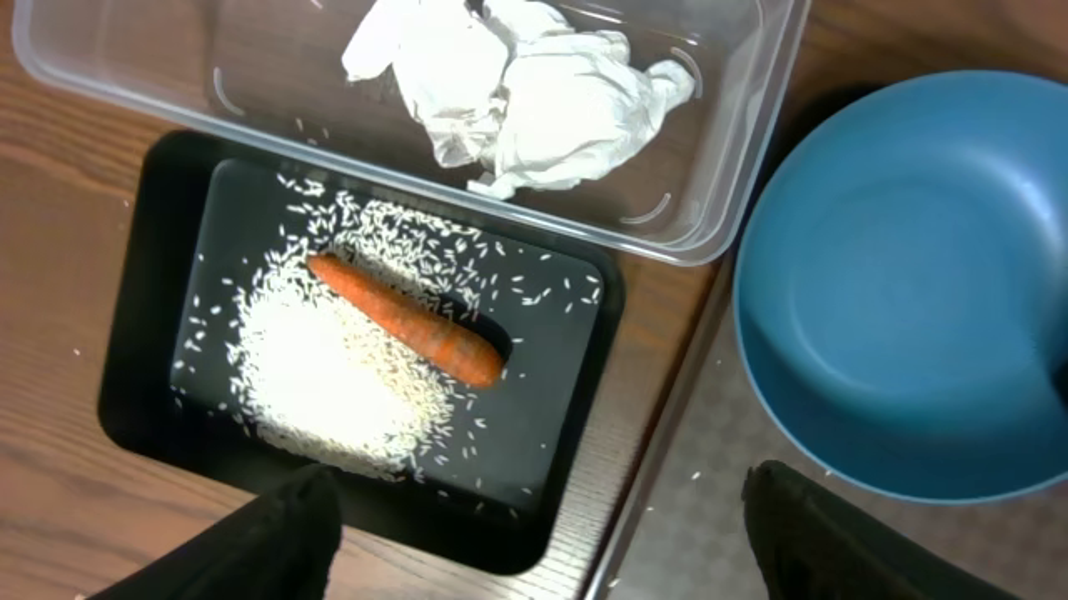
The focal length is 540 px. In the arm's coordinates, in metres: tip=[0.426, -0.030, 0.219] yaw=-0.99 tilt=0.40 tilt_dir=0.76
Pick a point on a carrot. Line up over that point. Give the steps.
Carrot: pixel (443, 342)
Going straight down, the gripper lands at: (564, 333)
Error right in the image ≈ -0.067 m
Error up in the image ≈ -0.003 m
Image right, in the arm's axes = (cos(yaw), sin(yaw)) = (cos(-0.99), sin(-0.99)) = (0.549, -0.836)
Image up, in the arm's axes = (-sin(yaw), cos(yaw)) = (0.836, 0.549)
Move = error right × image right + error up × image up = -0.067 × (0.549, -0.836) + (-0.003) × (0.836, 0.549) = (-0.039, 0.054) m
Goal = tip + move = (0.426, -0.030) + (-0.039, 0.054) = (0.387, 0.024) m
Length of the move = √((-0.039)² + 0.054²) = 0.067 m
Lined up already (within 0.02 m)? 0.067 ≥ 0.02, so no
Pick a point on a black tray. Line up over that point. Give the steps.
Black tray: pixel (187, 434)
Going straight down, the gripper lands at: (564, 333)
Error right in the image ≈ -0.238 m
Error up in the image ≈ -0.069 m
Image right, in the arm's axes = (cos(yaw), sin(yaw)) = (cos(-0.99), sin(-0.99)) = (0.549, -0.836)
Image up, in the arm's axes = (-sin(yaw), cos(yaw)) = (0.836, 0.549)
Move = error right × image right + error up × image up = -0.238 × (0.549, -0.836) + (-0.069) × (0.836, 0.549) = (-0.188, 0.161) m
Goal = tip + move = (0.426, -0.030) + (-0.188, 0.161) = (0.238, 0.131) m
Length of the move = √((-0.188)² + 0.161²) = 0.248 m
Lined up already (within 0.02 m)? 0.248 ≥ 0.02, so no
